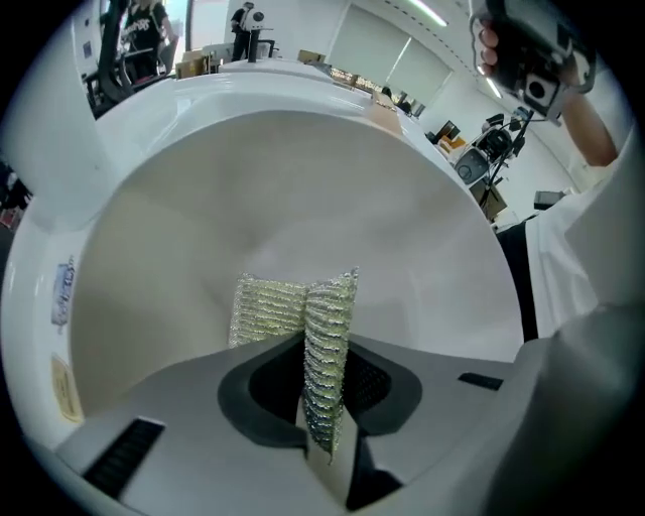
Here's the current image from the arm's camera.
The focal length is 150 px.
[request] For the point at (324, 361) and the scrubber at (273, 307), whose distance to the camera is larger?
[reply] The scrubber at (273, 307), it's more distant.
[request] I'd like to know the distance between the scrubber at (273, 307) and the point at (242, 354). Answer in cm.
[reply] I get 4.3 centimetres.
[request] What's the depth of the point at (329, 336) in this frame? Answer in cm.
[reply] Somewhere near 7.9 centimetres.
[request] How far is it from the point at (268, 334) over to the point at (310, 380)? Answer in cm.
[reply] Estimated: 4.6 centimetres.
